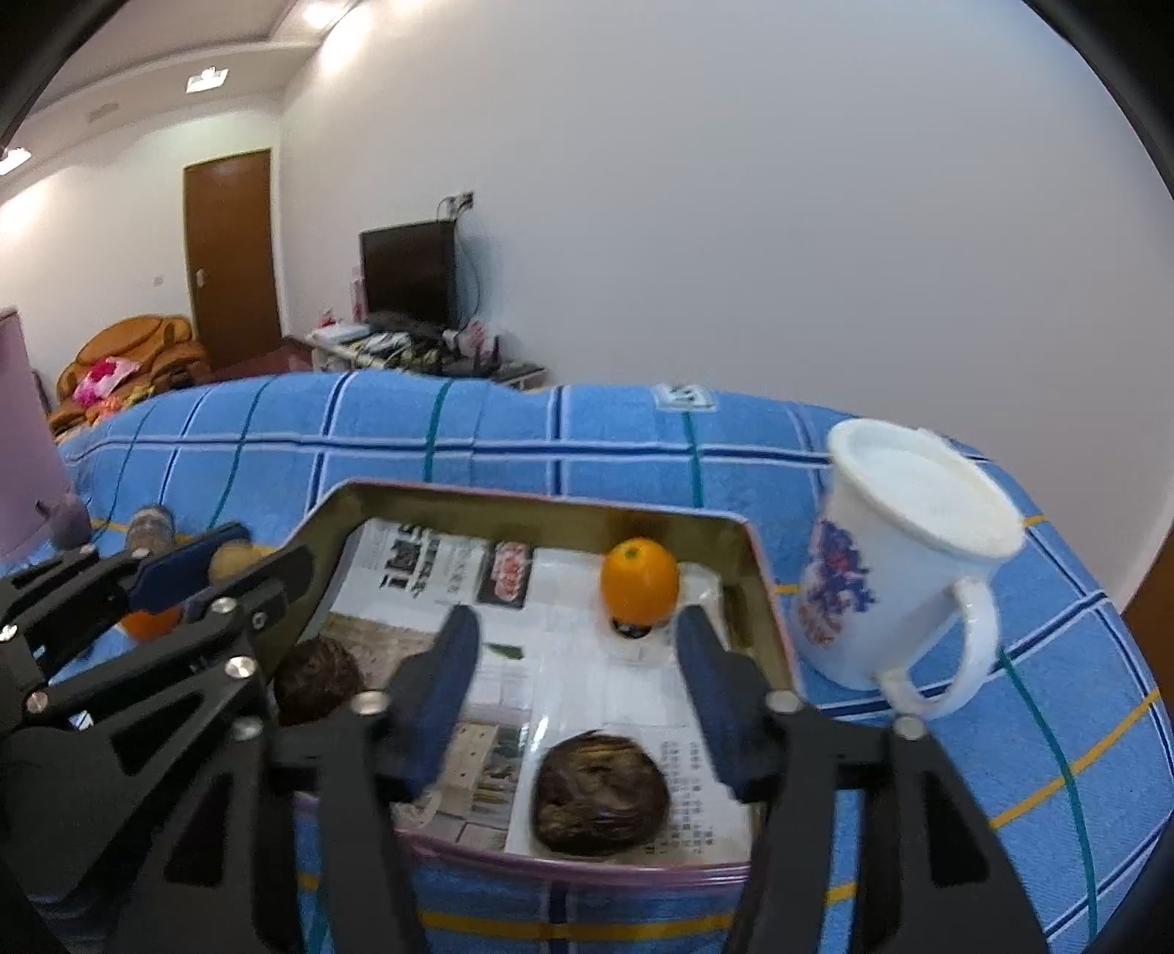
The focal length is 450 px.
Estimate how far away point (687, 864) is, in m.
0.106
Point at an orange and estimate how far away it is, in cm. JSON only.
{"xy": [639, 588], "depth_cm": 17.3}
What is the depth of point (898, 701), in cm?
13.7
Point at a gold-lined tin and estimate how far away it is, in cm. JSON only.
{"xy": [514, 500], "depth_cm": 20.5}
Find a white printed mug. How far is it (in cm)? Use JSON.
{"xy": [903, 558], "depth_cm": 12.2}
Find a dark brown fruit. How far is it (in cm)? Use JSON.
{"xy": [320, 679], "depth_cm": 13.2}
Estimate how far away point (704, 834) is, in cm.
11.5
